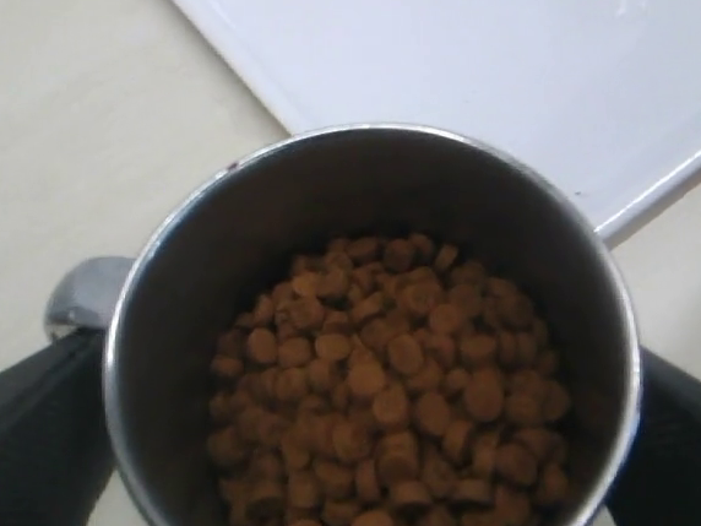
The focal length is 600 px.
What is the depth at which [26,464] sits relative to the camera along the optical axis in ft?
0.214

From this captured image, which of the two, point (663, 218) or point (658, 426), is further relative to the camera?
point (663, 218)

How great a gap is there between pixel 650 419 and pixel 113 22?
253mm

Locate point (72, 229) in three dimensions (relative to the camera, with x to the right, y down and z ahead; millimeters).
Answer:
(-92, -11, 203)

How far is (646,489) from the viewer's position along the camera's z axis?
74mm

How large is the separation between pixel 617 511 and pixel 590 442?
0.011 metres

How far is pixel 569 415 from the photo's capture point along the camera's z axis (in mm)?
98

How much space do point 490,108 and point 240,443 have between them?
0.145 meters

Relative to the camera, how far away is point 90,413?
0.079 meters

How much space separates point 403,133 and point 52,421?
0.069 metres

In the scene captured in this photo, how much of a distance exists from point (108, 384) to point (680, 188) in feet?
0.559

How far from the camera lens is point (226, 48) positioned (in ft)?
0.764

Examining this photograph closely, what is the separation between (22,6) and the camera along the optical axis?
0.882 ft

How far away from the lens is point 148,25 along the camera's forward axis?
0.824ft

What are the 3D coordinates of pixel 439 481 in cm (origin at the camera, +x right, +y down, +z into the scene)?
(1.5, 3.6, 10.1)

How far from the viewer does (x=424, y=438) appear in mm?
106

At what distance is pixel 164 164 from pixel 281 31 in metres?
0.074

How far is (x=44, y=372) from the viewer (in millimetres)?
87

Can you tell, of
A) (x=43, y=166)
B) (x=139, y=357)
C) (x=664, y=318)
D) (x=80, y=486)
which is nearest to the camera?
(x=80, y=486)

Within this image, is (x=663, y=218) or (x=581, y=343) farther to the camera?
(x=663, y=218)

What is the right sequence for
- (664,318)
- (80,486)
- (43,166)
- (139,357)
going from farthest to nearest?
(43,166) → (664,318) → (139,357) → (80,486)

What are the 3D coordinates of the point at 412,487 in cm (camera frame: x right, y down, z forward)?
(1.0, 3.6, 10.1)

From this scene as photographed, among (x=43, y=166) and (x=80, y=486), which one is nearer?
(x=80, y=486)
